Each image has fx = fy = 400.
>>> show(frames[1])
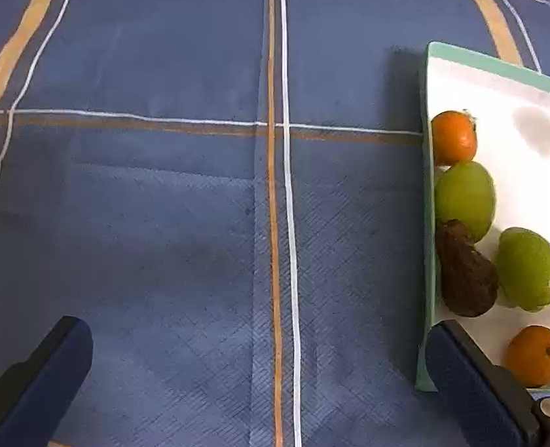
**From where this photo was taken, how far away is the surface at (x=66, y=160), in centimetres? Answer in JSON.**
{"estimate_cm": 23.0}

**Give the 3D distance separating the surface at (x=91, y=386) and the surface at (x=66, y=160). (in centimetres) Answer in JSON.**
{"estimate_cm": 14.1}

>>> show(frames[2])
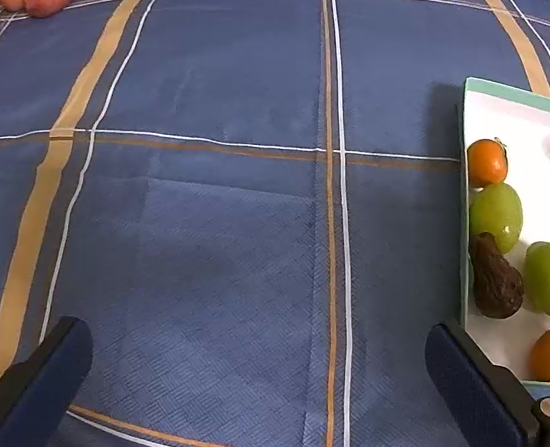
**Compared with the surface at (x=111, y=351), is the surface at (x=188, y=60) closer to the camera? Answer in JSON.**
{"estimate": false}

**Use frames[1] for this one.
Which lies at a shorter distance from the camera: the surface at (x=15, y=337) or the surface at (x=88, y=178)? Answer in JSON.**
{"estimate": "surface at (x=15, y=337)"}

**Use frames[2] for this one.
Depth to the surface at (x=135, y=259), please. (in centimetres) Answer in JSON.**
{"estimate_cm": 25.4}

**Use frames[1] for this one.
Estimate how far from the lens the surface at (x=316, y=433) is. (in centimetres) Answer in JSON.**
{"estimate_cm": 18.0}

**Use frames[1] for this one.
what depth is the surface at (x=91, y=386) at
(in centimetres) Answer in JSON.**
{"estimate_cm": 18.1}

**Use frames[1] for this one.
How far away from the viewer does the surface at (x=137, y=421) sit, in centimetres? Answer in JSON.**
{"estimate_cm": 17.7}

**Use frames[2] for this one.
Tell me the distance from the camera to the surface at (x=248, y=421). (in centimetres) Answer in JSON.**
{"estimate_cm": 20.6}

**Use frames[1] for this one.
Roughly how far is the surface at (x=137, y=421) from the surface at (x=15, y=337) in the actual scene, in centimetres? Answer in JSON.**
{"estimate_cm": 8.5}

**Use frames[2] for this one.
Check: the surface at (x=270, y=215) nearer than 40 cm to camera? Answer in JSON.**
{"estimate": true}

